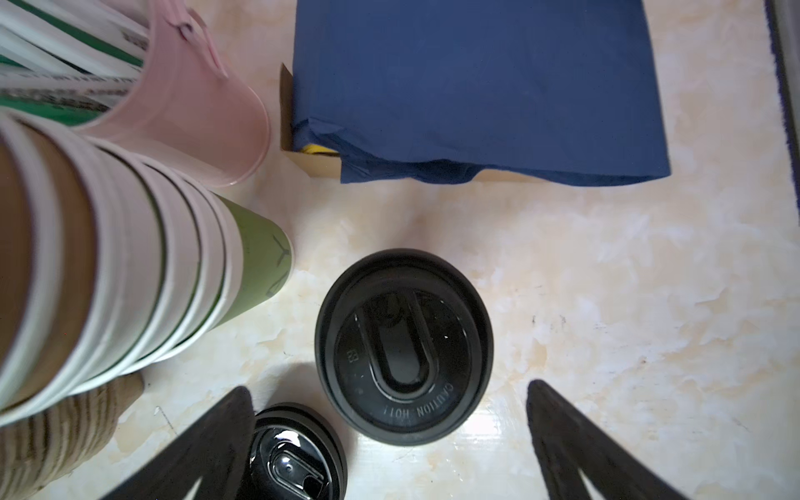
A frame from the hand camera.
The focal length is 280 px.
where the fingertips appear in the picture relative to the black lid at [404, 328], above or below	below
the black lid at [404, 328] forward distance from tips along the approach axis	1.4in
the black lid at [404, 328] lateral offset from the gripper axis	0.2in right
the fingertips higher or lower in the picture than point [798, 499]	higher
